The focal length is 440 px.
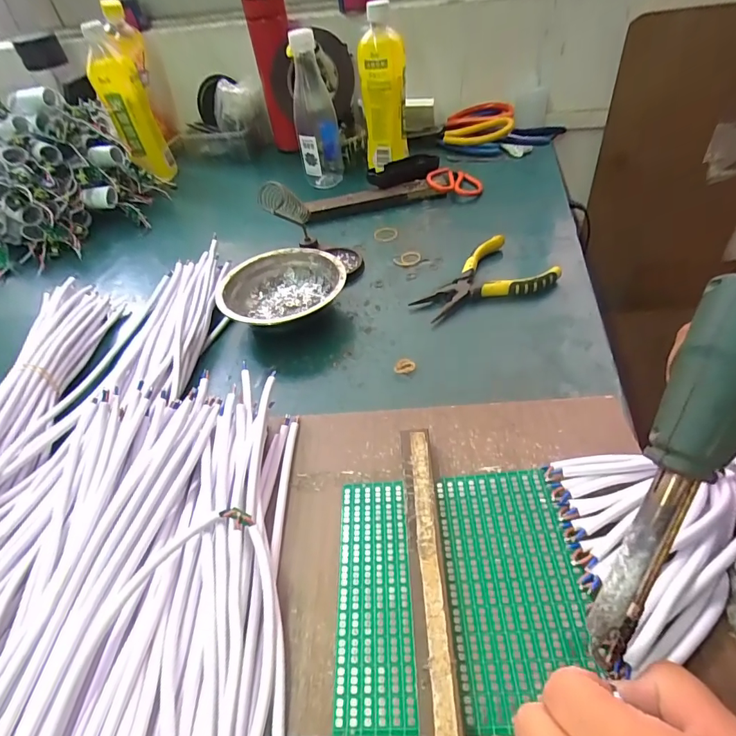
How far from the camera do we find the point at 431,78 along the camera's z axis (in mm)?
819

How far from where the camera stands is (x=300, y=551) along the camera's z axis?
0.920ft

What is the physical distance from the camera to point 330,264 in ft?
1.54

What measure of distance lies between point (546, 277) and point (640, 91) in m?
0.40

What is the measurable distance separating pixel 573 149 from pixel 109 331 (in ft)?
2.36

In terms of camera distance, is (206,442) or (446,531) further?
(206,442)

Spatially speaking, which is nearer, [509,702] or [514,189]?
[509,702]

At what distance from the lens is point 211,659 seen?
221 millimetres

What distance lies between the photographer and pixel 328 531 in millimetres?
287

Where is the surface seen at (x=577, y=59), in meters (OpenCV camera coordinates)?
(0.282, -0.417, 0.595)

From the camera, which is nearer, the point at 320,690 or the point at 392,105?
the point at 320,690

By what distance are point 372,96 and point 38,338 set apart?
0.48 meters

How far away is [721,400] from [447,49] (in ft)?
2.47

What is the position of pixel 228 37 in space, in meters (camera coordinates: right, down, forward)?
(-0.216, -0.512, 0.682)

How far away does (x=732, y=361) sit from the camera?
176 millimetres

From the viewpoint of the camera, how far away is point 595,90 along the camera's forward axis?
63.2 cm

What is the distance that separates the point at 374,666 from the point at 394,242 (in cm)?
44.8

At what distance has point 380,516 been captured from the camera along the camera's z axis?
291mm

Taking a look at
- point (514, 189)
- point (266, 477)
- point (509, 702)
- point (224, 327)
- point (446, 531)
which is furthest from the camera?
point (514, 189)

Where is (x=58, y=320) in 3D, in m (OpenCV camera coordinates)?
(-0.307, -0.047, 0.437)

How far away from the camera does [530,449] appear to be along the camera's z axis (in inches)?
12.39

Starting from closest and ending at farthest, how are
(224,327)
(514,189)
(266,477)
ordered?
(266,477)
(224,327)
(514,189)

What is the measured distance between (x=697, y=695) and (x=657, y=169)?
753 mm
